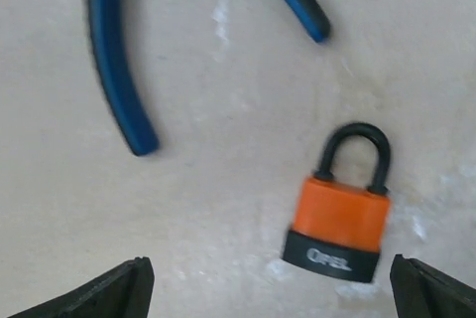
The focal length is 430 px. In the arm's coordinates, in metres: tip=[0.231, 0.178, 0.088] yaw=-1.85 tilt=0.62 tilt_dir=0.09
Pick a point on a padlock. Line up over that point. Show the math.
Padlock: pixel (333, 240)
Going straight down, the gripper lands at: (304, 215)
Offset right in the picture: about 0.014 m
Offset up in the picture: about -0.010 m
Picture right, in the arm's axes = (cos(yaw), sin(yaw)) = (cos(-1.85), sin(-1.85)) = (-0.276, -0.961)
Picture up, in the arm's axes = (-sin(yaw), cos(yaw)) = (0.961, -0.276)
Move = offset right * picture right + offset up * picture up = 0.014 * (-0.276, -0.961) + (-0.010) * (0.961, -0.276) = (-0.013, -0.011) m
New position = tip + move = (0.231, 0.178) + (-0.013, -0.011) = (0.218, 0.167) m
Length of the move = sqrt((-0.013)^2 + (-0.011)^2) = 0.017 m
Lined up before moving (within 0.02 m)? 0.017 < 0.02, so yes
